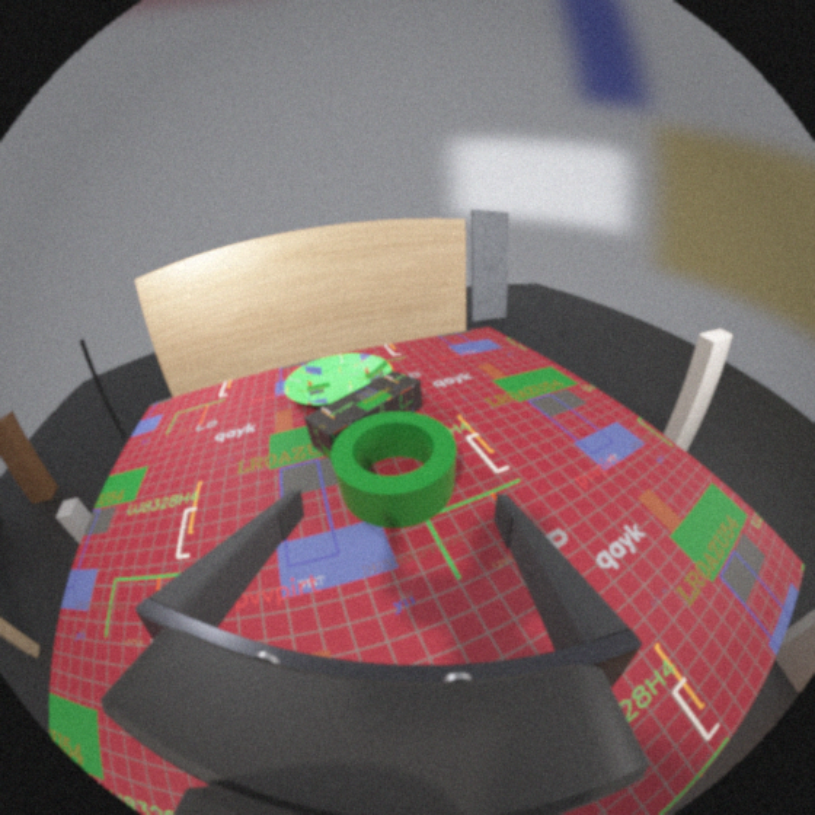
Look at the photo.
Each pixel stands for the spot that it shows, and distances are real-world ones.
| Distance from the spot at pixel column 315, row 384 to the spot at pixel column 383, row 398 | 17.8 cm |
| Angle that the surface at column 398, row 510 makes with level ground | 90 deg |
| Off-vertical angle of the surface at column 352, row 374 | 88 deg |
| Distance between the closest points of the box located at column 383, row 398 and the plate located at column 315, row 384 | 0.7 cm |
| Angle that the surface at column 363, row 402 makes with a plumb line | 90 deg |
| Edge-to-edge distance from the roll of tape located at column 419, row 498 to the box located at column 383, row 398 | 1.1 cm |
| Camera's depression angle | 33 deg |
